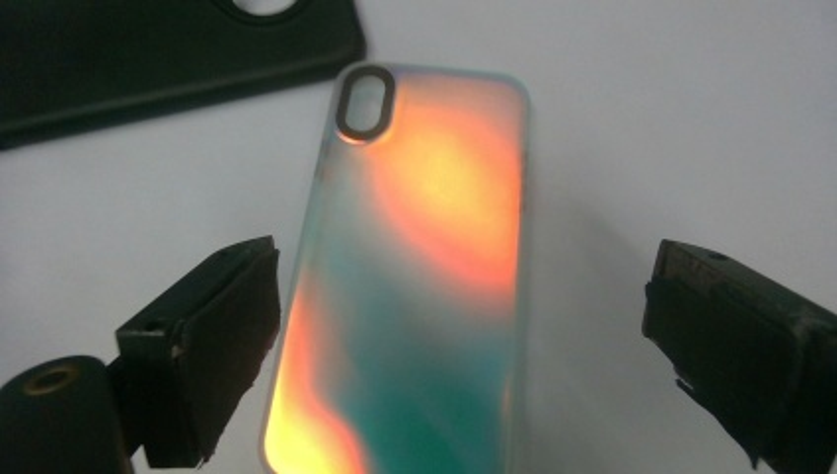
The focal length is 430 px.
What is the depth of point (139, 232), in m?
0.15
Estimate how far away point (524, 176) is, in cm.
15.8
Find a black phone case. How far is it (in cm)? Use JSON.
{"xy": [149, 50], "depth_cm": 16.3}
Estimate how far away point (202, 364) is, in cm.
6.4
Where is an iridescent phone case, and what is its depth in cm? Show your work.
Pixel: (425, 277)
Edges: (297, 260), (521, 295)
Apparent size = √((521 - 297)² + (295 - 260)²) = 227 px
Real size ≈ 7.8 cm
Distance from the camera = focal length · real size / apparent size = 430 · 7.8 / 227 = 14.8 cm
